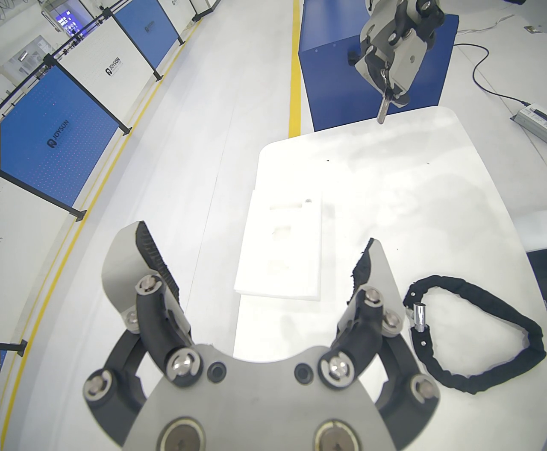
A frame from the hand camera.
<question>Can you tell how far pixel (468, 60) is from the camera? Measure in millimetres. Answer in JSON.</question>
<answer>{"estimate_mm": 1355}</answer>
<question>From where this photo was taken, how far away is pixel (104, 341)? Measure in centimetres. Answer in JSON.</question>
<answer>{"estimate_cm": 138.9}</answer>
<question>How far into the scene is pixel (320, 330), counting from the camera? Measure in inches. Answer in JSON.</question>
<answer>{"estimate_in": 16.5}</answer>
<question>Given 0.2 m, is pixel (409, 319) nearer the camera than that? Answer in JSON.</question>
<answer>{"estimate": false}</answer>
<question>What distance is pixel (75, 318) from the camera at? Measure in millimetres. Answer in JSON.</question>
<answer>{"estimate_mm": 1618}</answer>
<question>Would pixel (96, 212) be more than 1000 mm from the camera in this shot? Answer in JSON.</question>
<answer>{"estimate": true}</answer>
